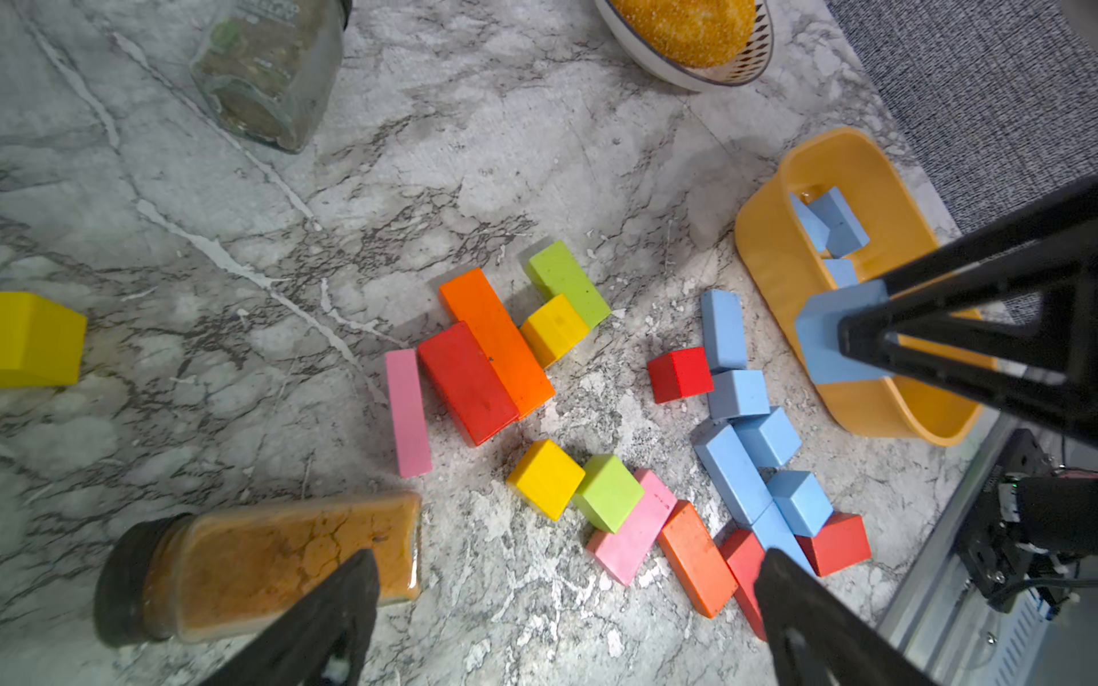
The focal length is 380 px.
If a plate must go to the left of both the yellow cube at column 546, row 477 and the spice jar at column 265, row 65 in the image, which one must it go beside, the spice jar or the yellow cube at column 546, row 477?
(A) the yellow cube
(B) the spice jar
(B) the spice jar
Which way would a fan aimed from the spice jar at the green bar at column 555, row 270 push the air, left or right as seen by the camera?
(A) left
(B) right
(B) right
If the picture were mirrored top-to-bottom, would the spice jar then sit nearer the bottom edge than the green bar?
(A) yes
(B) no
(A) yes
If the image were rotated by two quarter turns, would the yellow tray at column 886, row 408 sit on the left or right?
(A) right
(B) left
(B) left
